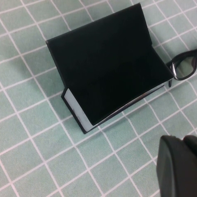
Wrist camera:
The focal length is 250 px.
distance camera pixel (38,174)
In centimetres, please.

Approximately 31.8 cm.

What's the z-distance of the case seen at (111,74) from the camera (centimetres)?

Approximately 36.1 cm.

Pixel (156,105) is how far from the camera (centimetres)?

Approximately 41.2 cm.

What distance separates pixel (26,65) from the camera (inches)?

Approximately 14.5 in.

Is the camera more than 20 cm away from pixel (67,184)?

Yes.

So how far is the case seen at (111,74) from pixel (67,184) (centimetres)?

Approximately 16.4 cm.

